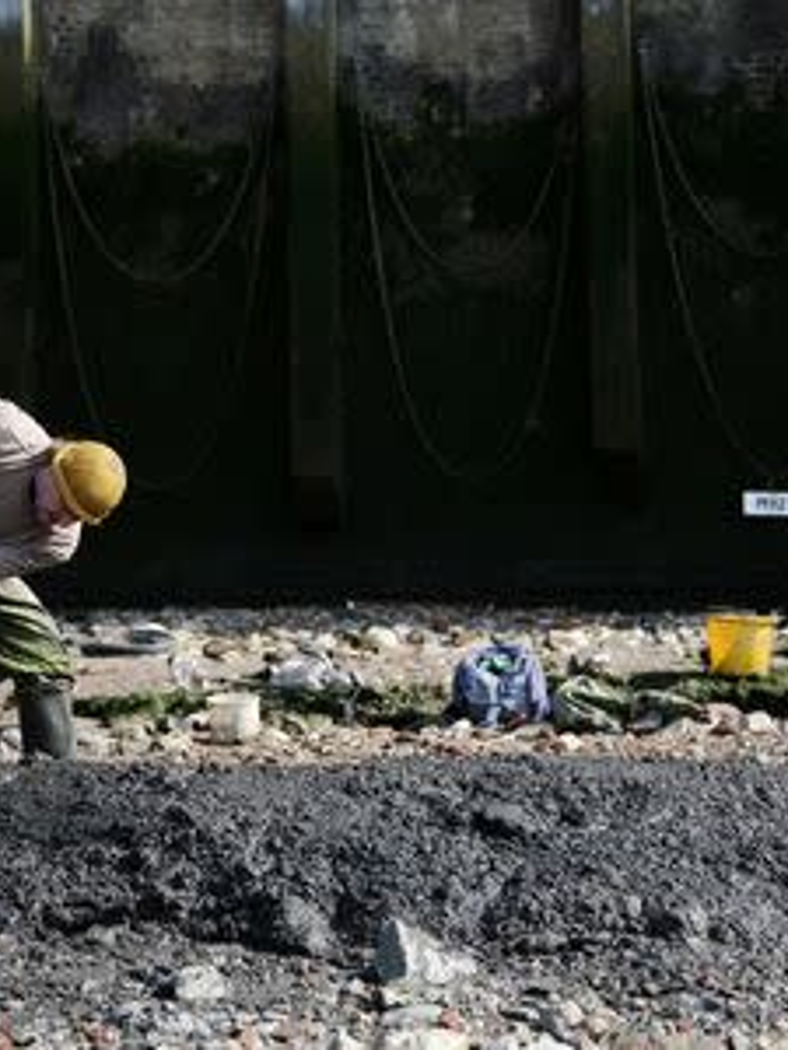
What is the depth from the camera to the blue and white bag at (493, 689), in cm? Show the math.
Edge pixels: (450, 685), (548, 685)
True size across the line of sight: about 34.1 cm
Size in the image = 548 - 450 = 98 px
Focal length: about 1960 px
Distance = focal length * true size / size in the image = 1960 * 34.1 / 98 = 682.0 cm
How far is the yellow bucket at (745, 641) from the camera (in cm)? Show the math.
Edge pixels: (706, 645), (774, 645)
True size across the line of sight: about 26.8 cm
Size in the image = 774 - 706 = 68 px
Distance = focal length * true size / size in the image = 1960 * 26.8 / 68 = 772.5 cm
